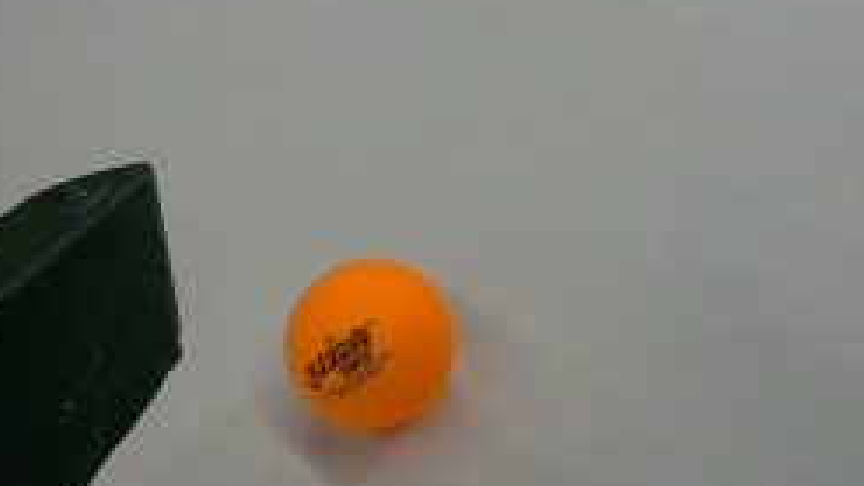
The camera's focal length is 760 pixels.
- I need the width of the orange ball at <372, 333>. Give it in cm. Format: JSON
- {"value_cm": 4}
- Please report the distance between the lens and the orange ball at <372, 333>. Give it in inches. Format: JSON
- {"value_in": 6}
